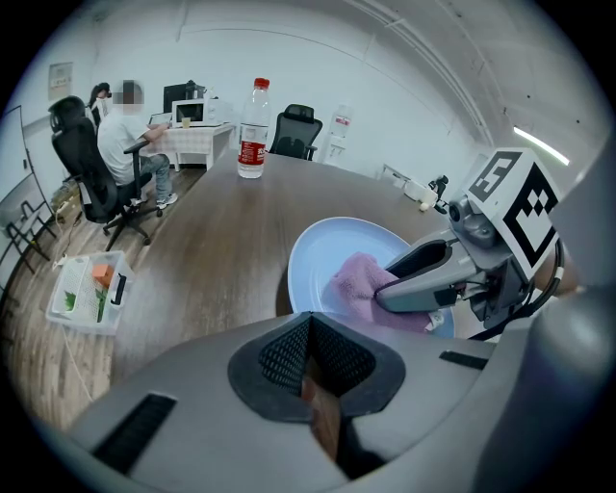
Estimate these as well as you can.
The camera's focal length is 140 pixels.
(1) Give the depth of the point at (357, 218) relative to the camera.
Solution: 33.7 cm
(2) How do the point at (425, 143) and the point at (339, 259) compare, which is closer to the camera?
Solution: The point at (339, 259)
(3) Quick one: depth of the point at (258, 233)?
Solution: 21.3 cm
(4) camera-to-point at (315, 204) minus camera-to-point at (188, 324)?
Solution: 22.0 cm
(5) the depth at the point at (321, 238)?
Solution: 21.7 cm
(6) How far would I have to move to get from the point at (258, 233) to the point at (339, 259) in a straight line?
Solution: 12.7 cm
